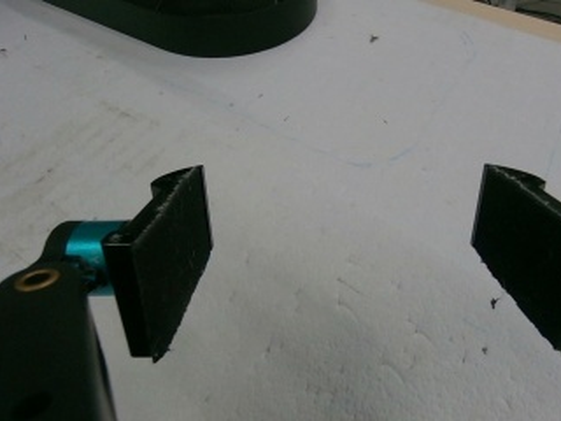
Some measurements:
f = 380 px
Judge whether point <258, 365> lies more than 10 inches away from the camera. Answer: no
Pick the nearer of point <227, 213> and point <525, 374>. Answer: point <525, 374>
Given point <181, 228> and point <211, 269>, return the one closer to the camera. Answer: point <181, 228>
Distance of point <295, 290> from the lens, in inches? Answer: 6.6 inches
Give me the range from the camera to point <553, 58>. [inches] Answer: 10.2 inches
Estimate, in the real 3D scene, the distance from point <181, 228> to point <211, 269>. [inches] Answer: 3.3 inches
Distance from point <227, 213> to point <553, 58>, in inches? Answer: 10.2 inches
